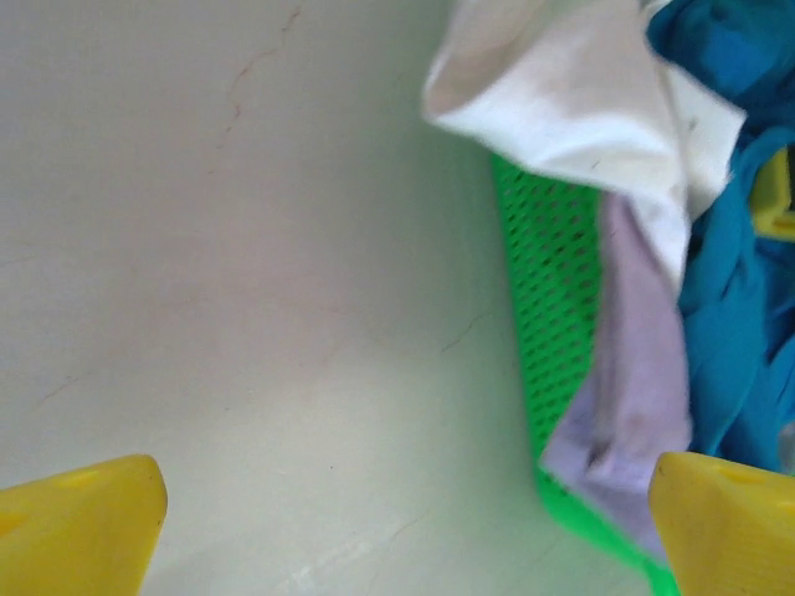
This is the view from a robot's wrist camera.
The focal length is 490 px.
Q: In the displayed image, does the teal cloth at [735, 44] lie down or up relative to the green basket at [548, 214]?
A: Up
Q: Which direction, right or left, would a robot push the teal cloth at [735, 44] to get it to the green basket at [548, 214]?
A: Left
Q: Looking at this image, if the gripper moves 3 inches forward, will the fingertips travel beyond the green basket at [548, 214]? Write 1 for yes and 0 for no.
A: 0
